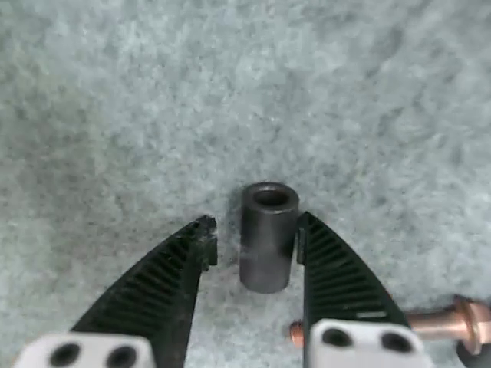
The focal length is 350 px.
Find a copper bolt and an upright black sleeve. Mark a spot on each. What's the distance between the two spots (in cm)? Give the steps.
Copper bolt: pixel (449, 323), depth ≈ 12.9 cm
Upright black sleeve: pixel (268, 234), depth ≈ 10.6 cm
Offset in the image plane ≈ 7.8 cm
Depth offset = 12.9 - 10.6 = 2.3 cm
Distance = √(offset in the image plane² + depth offset²) = √(7.8² + 2.3²) = 8.1 cm
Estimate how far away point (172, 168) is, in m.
0.112
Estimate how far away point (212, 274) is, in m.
0.133
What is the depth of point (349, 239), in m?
0.122
